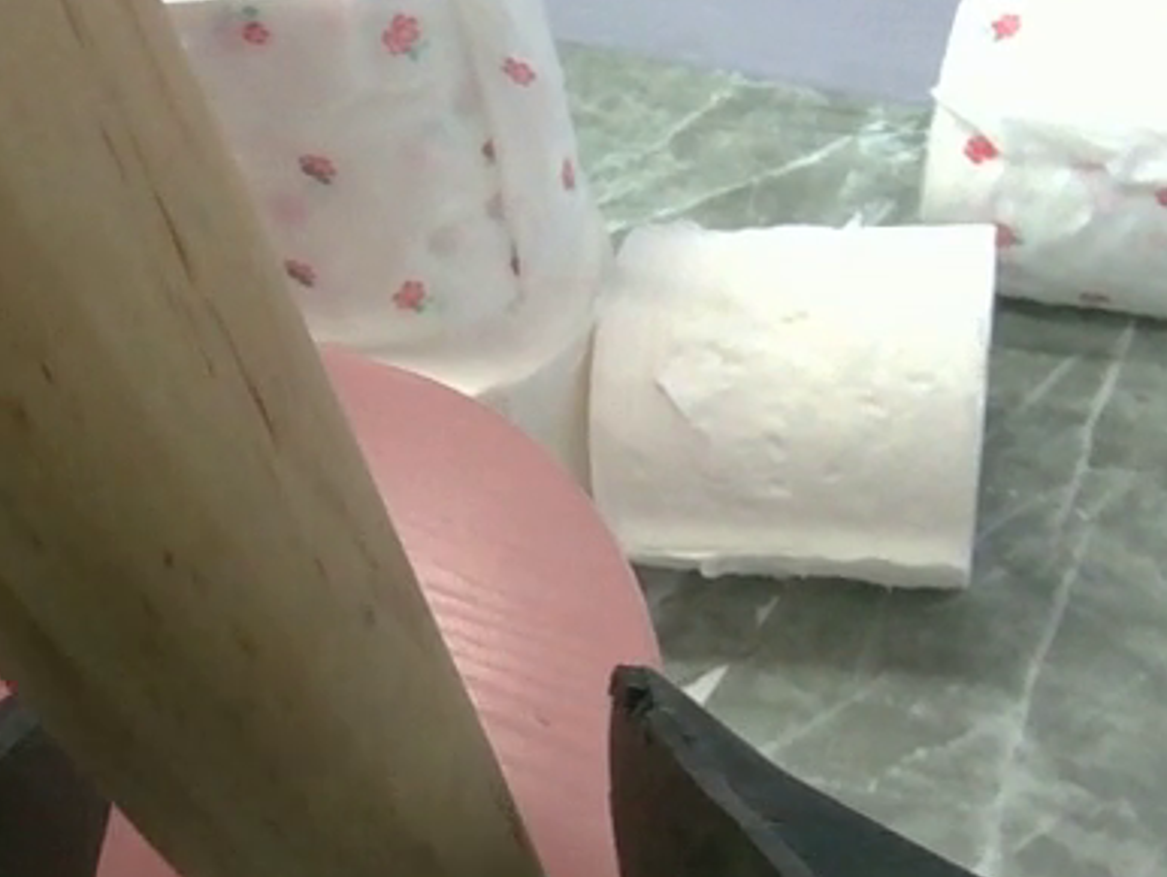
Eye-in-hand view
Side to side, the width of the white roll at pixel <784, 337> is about 9.9 cm.
